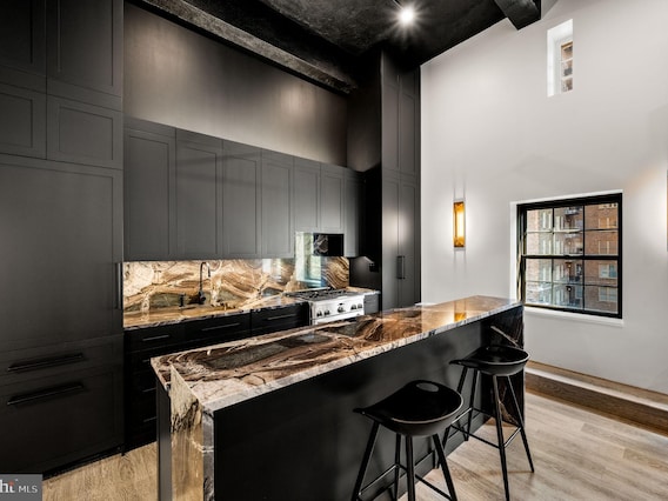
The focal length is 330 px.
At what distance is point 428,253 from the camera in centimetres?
492

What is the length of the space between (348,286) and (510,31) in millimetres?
3791

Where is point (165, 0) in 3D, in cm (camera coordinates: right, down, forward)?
(-152, -225, 301)

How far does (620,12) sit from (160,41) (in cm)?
438

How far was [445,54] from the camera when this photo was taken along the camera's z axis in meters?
4.67

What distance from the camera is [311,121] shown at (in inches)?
178

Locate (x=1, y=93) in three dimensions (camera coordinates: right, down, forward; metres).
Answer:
(-2.00, -0.95, 2.03)

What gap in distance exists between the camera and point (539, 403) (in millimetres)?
3205

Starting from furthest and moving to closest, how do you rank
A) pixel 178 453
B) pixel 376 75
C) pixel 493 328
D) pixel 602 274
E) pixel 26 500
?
1. pixel 376 75
2. pixel 602 274
3. pixel 493 328
4. pixel 26 500
5. pixel 178 453

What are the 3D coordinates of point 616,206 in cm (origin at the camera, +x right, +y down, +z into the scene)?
(281, -44, 328)

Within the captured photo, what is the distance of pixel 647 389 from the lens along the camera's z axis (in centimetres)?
297

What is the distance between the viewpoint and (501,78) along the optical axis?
4.01 m

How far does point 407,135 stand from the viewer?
15.7 ft

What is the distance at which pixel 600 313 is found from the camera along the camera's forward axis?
340 cm

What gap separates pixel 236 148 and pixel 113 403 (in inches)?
94.1

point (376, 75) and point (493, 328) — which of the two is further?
point (376, 75)

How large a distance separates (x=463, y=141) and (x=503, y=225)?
1.25m

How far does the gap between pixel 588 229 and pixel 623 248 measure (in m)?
0.44

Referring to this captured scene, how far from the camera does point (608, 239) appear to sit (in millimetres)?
3372

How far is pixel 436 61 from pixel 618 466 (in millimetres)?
4925

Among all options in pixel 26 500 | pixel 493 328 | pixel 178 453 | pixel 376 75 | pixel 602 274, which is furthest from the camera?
pixel 376 75

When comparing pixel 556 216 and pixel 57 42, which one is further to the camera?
pixel 556 216

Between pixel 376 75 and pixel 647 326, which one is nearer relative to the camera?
pixel 647 326
